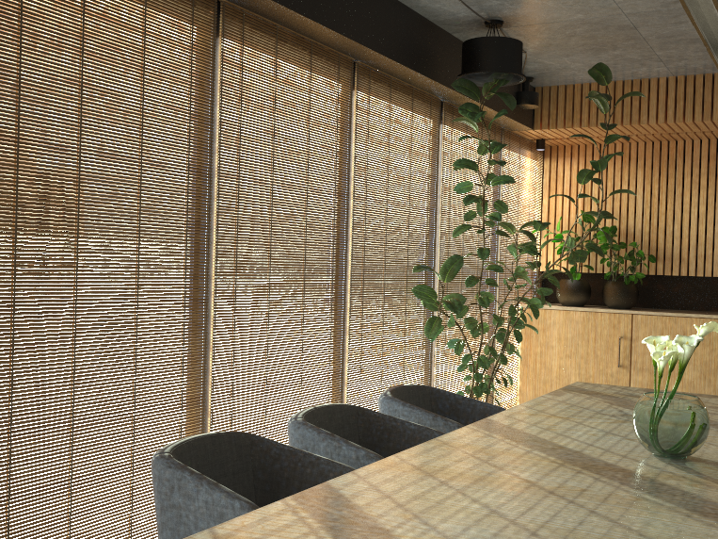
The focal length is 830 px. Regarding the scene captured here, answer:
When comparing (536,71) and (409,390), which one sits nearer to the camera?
(409,390)

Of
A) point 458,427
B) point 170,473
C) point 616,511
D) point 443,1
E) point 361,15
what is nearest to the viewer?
point 616,511

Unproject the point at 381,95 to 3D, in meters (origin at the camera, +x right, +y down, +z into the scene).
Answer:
(0.17, -1.28, 6.15)

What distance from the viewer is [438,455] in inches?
127

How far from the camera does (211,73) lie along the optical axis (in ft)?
14.8

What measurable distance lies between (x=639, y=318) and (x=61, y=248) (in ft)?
20.7

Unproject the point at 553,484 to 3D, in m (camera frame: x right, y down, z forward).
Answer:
(0.66, 0.73, 2.83)

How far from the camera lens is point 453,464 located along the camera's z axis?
3.08 m

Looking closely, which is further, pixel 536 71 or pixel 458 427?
pixel 536 71

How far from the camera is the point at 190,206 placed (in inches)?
172

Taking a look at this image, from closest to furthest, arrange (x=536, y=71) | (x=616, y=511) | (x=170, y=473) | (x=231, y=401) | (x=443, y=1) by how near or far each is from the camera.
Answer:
(x=616, y=511) → (x=170, y=473) → (x=231, y=401) → (x=443, y=1) → (x=536, y=71)

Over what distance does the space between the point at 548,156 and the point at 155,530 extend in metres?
6.70

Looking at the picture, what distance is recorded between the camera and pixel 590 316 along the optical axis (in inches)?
341

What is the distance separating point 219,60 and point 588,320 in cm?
543

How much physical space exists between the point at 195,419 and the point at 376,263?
84.9 inches

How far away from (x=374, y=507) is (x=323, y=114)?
3.44m

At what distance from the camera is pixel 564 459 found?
321cm

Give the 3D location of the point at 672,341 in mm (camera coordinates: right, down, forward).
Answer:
(1251, 288, 3319)

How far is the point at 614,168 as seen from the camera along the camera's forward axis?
916cm

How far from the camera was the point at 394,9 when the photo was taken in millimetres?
5775

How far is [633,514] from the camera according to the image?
2513mm

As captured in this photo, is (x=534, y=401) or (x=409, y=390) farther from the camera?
(x=409, y=390)

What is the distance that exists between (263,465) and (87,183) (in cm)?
149
